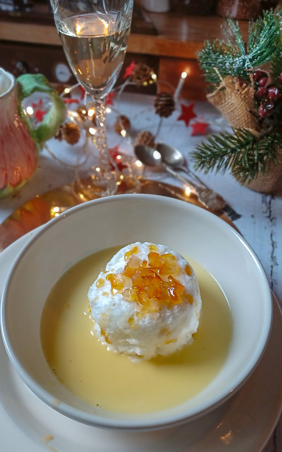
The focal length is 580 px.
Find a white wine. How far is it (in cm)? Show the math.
Location: (95, 49)
Opposite edges: (91, 13), (101, 96)
Size in the image = sqrt((101 - 91)^2 + (96 - 13)^2) = 84 px
Physical size ≈ 6.5 cm
Distance = focal length * physical size / size in the image = 580 * 6.5 / 84 = 44.9 cm
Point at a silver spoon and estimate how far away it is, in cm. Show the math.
Location: (199, 190)
Opposite edges: (135, 146), (223, 208)
Size in the image = sqrt((223 - 135)^2 + (208 - 146)^2) = 108 px
Physical size ≈ 9.8 cm
Distance = focal length * physical size / size in the image = 580 * 9.8 / 108 = 52.6 cm
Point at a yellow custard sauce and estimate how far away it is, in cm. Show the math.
Location: (119, 369)
Opposite edges: (40, 333), (222, 363)
Size in the image = sqrt((222 - 40)^2 + (363 - 333)^2) = 184 px
Physical size ≈ 12.0 cm
Distance = focal length * physical size / size in the image = 580 * 12.0 / 184 = 37.8 cm
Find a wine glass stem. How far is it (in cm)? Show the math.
Location: (101, 134)
Opposite edges: (98, 99), (105, 170)
Size in the image = sqrt((105 - 98)^2 + (170 - 99)^2) = 71 px
Physical size ≈ 6.4 cm
Distance = focal length * physical size / size in the image = 580 * 6.4 / 71 = 52.3 cm
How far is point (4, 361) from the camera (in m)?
0.370
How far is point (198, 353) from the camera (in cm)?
38.2
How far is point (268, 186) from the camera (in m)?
0.512
